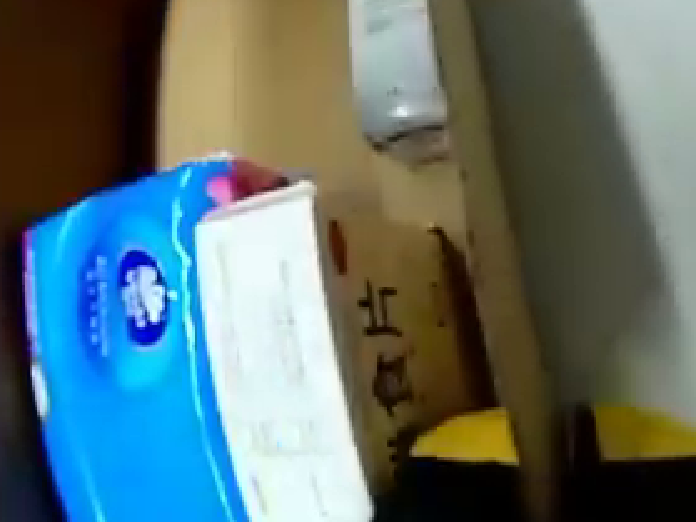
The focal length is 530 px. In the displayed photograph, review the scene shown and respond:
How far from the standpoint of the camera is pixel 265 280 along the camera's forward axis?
9.5 cm

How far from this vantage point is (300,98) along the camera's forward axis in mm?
174

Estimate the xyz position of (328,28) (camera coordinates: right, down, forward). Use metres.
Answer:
(-0.011, -0.078, 0.172)

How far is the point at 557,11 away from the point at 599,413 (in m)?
0.119

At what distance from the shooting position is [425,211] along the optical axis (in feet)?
0.497

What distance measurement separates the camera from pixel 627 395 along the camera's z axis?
0.413ft

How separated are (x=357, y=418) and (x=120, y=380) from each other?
0.065 meters

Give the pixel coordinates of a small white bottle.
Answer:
(392, 6)

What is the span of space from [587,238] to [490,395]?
0.053 meters

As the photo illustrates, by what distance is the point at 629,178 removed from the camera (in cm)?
12.8

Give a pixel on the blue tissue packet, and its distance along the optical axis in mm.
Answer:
(130, 418), 116 mm

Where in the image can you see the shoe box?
[455, 118]

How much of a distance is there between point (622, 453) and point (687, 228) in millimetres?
74

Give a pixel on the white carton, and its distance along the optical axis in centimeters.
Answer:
(293, 380), 9.1 centimeters

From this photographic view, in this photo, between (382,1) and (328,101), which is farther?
(328,101)

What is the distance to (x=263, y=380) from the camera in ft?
0.309

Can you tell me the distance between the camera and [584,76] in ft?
0.443

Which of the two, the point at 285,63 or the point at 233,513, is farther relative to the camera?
the point at 285,63

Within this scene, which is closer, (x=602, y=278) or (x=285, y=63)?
(x=602, y=278)

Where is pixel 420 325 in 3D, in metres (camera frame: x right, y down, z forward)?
(0.017, 0.015, 0.123)

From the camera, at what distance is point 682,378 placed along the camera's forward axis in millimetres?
119
